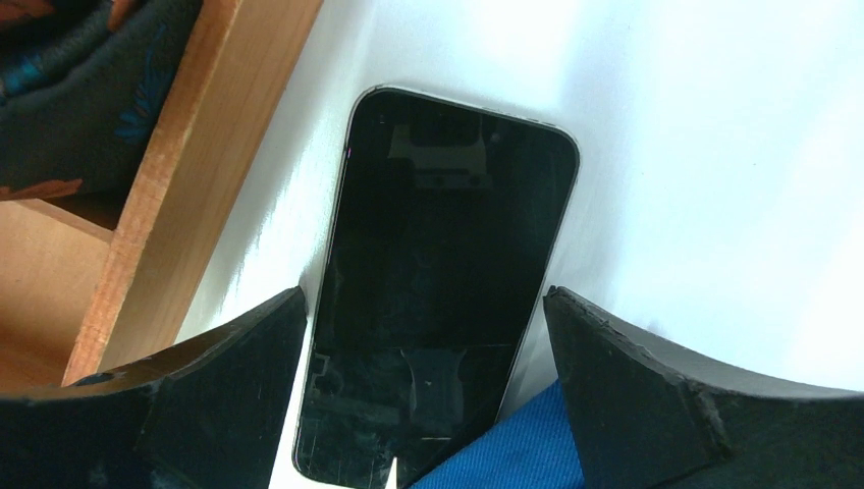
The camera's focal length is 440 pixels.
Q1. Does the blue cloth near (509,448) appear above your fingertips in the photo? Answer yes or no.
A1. No

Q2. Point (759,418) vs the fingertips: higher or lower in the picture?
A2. Lower

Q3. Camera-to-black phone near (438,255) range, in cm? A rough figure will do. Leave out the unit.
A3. 15

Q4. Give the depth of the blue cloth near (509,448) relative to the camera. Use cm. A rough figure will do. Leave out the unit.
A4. 15

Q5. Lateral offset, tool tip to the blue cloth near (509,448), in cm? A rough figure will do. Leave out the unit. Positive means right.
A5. 3

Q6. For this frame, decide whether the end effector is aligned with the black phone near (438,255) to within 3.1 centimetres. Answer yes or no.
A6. Yes

